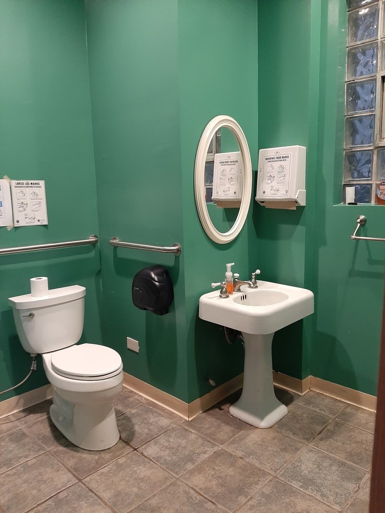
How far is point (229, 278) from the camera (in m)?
2.37
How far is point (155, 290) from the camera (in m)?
2.29
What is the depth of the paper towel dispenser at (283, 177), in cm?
248.8
